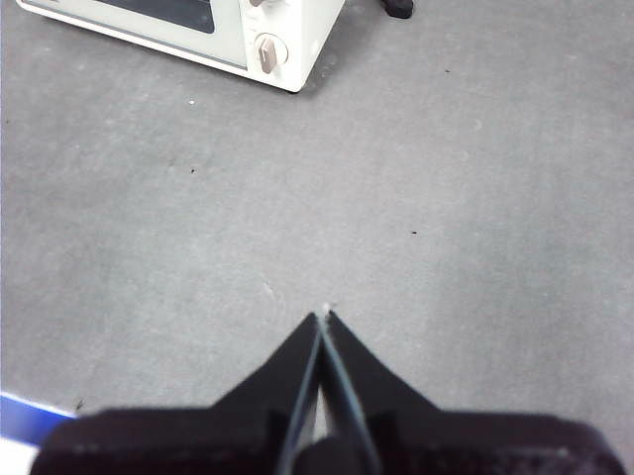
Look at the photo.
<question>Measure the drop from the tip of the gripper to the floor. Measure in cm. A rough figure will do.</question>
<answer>The drop is 28 cm.</answer>
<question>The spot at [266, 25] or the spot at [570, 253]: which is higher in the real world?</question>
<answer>It's the spot at [266, 25].</answer>
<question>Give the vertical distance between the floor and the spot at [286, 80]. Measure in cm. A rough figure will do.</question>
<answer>Its height is 4 cm.</answer>
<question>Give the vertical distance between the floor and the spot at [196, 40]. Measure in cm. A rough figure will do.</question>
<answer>Its height is 6 cm.</answer>
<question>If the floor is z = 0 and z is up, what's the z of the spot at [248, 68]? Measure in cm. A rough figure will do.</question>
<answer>Its height is 4 cm.</answer>
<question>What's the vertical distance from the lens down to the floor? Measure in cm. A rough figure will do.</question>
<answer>The camera is at 42 cm.</answer>
